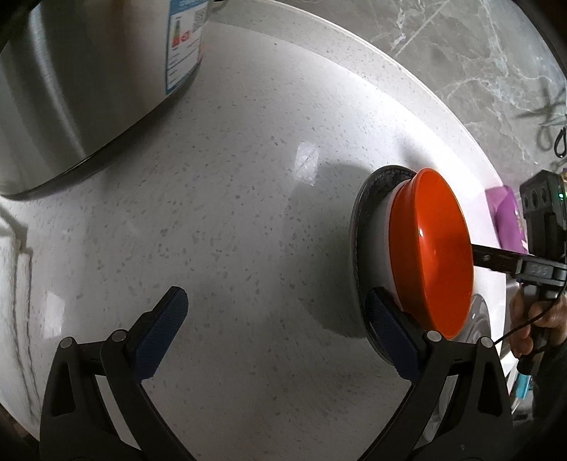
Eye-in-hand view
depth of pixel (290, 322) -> 12.5 cm
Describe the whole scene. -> A black two-fingered gripper reaches over a pale speckled surface towards some bowls nested together, with an orange one innermost. A large shiny metal container with a label stands at the upper left. On the right, a hand holds another black device, near a purple object.
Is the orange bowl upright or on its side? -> The orange bowl is tipped up on its side.
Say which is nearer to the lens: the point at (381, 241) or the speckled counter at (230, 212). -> the point at (381, 241)
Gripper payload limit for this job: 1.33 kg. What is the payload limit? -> 1.33 kg
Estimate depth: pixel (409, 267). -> 8.8 cm
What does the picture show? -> A wrist-camera view of a black gripper at a stack of nested bowls on a speckled surface, with a metal container nearby.
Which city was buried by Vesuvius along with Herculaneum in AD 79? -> Pompeii
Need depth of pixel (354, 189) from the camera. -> 17.2 cm
